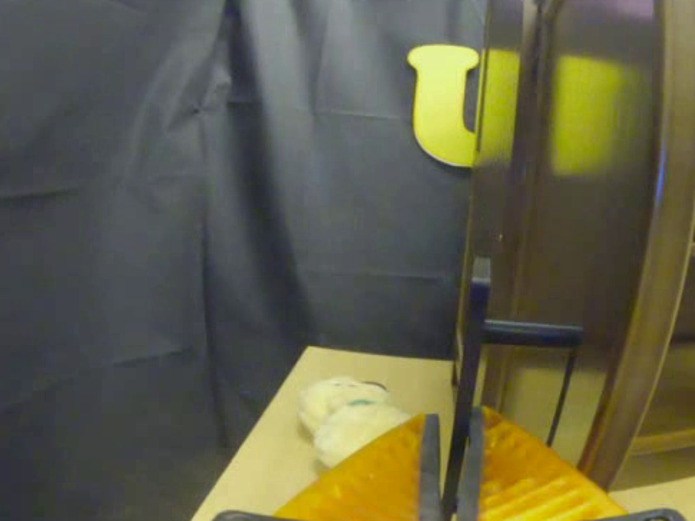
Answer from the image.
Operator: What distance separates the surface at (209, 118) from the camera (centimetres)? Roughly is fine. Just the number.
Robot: 109
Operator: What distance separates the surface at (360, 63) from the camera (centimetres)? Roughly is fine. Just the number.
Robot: 102
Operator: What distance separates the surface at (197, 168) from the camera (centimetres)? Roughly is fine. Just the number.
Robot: 111
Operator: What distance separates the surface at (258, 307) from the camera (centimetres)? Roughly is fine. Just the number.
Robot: 118
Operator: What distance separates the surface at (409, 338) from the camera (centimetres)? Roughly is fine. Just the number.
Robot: 115
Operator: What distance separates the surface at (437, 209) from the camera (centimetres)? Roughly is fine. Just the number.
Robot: 106
